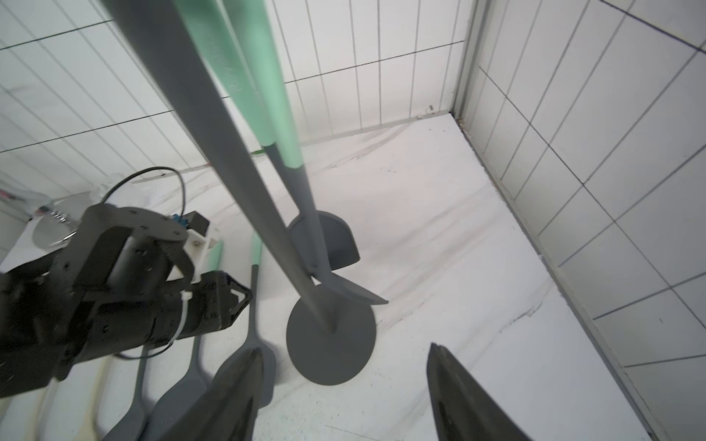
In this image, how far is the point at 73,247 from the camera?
18.7 centimetres

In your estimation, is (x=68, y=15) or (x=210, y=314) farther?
(x=68, y=15)

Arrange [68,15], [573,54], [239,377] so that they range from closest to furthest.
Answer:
[239,377] < [573,54] < [68,15]

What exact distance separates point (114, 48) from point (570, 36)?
0.74 meters

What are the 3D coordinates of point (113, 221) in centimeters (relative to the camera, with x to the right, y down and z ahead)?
(-17.8, 0.1, 19.0)

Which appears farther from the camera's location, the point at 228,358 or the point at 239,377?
the point at 228,358

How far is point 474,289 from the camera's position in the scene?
38.2cm

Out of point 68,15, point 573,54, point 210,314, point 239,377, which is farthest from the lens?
point 68,15

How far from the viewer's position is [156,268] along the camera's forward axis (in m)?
0.21

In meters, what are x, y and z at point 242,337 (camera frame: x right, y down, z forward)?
(-0.161, 0.174, 0.393)

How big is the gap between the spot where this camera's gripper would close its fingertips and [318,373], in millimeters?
298

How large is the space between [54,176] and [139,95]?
37.5cm

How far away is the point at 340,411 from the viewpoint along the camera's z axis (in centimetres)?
32.4

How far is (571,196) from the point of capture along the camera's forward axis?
36.7 centimetres

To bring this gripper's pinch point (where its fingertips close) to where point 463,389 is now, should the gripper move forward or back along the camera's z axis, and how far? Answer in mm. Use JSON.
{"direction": "back", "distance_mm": 25}

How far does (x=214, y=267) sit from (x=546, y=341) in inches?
21.25

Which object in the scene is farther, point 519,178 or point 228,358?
point 519,178

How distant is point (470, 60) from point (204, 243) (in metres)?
0.61

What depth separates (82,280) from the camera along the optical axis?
18.3cm

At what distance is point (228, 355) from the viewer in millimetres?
382

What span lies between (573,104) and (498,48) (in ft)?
0.67

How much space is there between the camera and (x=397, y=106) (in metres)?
0.61

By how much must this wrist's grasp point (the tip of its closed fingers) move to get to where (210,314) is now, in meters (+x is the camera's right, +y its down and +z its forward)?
(-0.154, 0.051, 0.190)

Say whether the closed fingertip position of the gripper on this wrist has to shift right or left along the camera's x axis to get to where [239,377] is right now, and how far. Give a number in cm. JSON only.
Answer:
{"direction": "left", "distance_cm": 3.3}

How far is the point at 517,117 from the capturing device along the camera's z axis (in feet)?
1.48

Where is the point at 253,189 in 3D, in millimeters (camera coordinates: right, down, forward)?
(-47, -15, 129)

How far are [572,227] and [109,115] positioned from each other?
91.5cm
